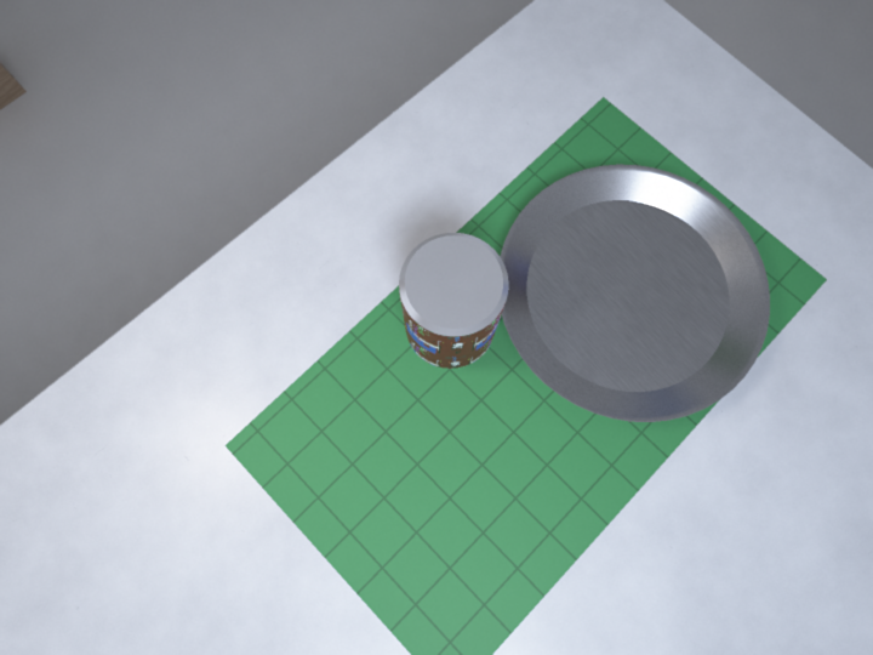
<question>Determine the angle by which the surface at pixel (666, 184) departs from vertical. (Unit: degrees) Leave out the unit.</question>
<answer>59</answer>
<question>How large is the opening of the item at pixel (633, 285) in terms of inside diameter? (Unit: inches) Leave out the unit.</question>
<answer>8.6</answer>
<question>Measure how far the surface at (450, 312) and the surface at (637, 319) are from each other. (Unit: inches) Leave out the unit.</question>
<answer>7.5</answer>
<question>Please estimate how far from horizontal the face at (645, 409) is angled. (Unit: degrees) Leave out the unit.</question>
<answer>31</answer>
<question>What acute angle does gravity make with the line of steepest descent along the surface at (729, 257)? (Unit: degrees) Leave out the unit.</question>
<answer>59</answer>
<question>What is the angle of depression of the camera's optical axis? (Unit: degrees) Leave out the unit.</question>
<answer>74</answer>
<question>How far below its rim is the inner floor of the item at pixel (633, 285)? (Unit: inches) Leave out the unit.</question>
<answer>0.6</answer>
